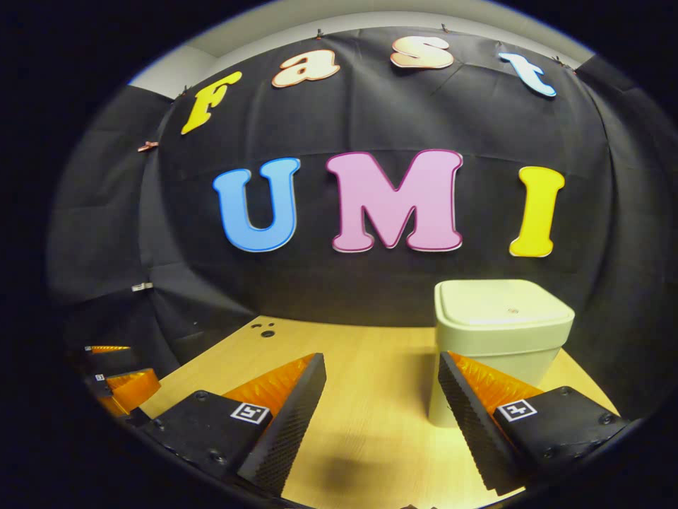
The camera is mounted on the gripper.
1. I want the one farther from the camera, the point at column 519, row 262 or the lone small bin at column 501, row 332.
That would be the point at column 519, row 262.
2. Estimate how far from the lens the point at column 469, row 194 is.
About 49.0 centimeters.
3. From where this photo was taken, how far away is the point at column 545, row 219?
About 43.0 centimeters from the camera.
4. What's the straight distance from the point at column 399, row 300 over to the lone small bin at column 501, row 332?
My estimate is 47.8 centimeters.
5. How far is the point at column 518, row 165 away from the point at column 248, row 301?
Approximately 107.2 centimeters.
